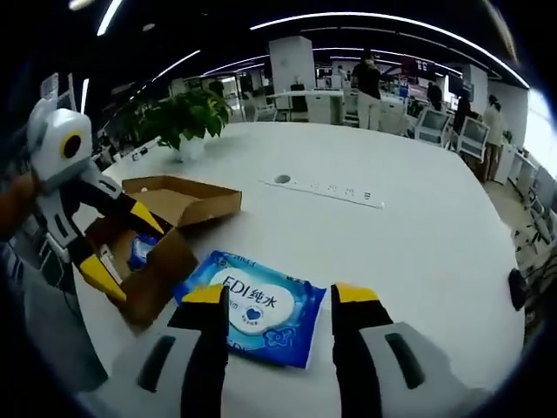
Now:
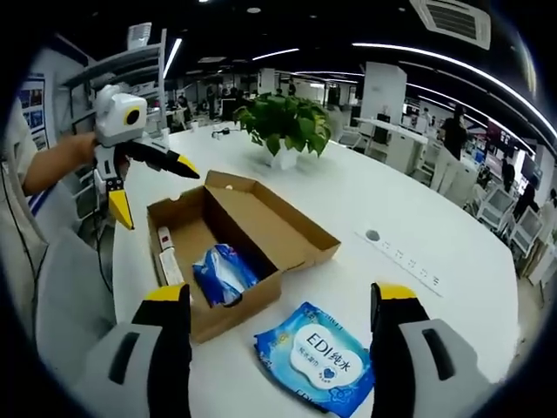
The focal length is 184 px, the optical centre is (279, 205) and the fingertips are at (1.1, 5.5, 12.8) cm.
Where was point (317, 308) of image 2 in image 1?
[224, 252]
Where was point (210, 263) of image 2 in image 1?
[134, 251]
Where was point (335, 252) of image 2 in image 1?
[241, 204]
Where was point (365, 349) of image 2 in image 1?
[291, 278]
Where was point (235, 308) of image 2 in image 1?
[150, 274]
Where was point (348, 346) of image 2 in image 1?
[268, 280]
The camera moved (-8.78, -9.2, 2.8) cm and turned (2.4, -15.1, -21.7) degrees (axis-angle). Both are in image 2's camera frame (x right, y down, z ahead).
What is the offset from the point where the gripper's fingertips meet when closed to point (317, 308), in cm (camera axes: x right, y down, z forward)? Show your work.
Match in image 1: (224, 252)
Lens distortion: too large to triangulate
Estimated depth ≈ 23.0 cm
Right of the camera ≈ 5.4 cm
Down from the camera ≈ 14.8 cm
From the fingertips = (right, down, depth) - fingertips = (5.4, 14.8, 23.0) - (1.1, 5.5, 12.8) = (4.3, 9.3, 10.2) cm
Would closing now pinch that exact spot? no
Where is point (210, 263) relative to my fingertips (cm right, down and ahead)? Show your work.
Match in image 1: (134, 251)
Lens distortion: too large to triangulate
Estimated depth ≈ 27.1 cm
Right of the camera ≈ -11.2 cm
Down from the camera ≈ 9.3 cm
From the fingertips = (right, down, depth) - fingertips = (-11.2, 9.3, 27.1) - (1.1, 5.5, 12.8) = (-12.3, 3.8, 14.3) cm
Would closing now pinch that exact spot? no
